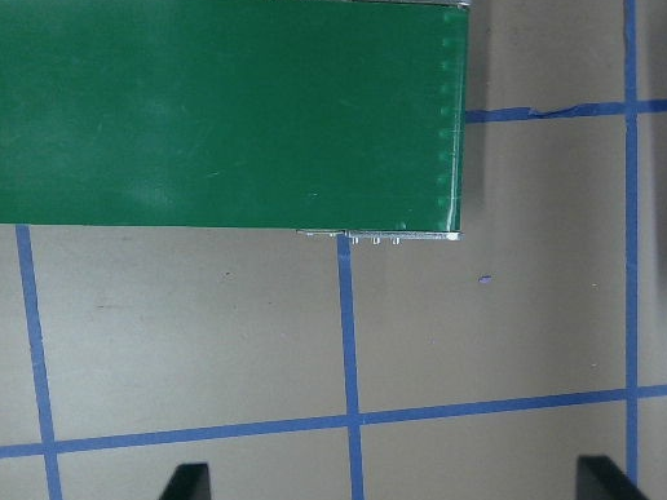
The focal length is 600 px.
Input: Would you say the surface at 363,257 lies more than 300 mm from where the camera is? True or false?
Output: true
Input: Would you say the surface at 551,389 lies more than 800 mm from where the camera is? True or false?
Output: false
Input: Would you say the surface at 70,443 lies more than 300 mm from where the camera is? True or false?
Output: true
